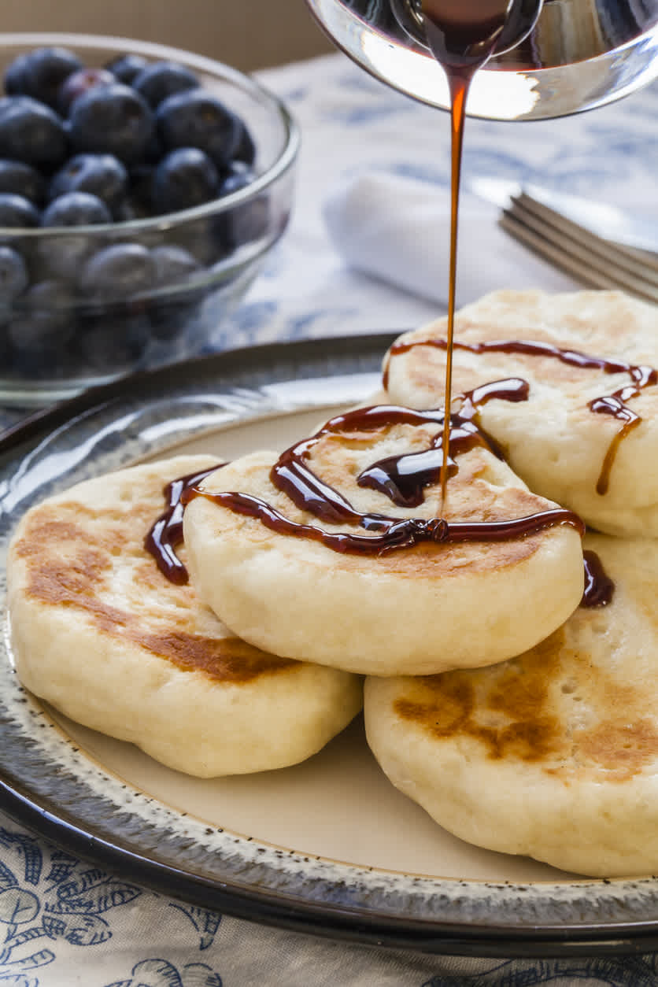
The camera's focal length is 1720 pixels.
What is the longest dimension of the thick pancake at pixel <386, 582> in centimeters? Roughly is fine.
8 cm
From where this photo was taken, how far away is the white cloth napkin at pixel <420, 239> in centimeters? Roughly is fine.
54 cm
Find the distance between the thick pancake at pixel <386, 582> and the camera. Give it in centimeters. Roughly is fine.
34 cm
how far away is the thick pancake at pixel <386, 582> from the white cloth napkin at pixel <420, 239>
Give it in centimeters. Roughly is fine.
22 cm
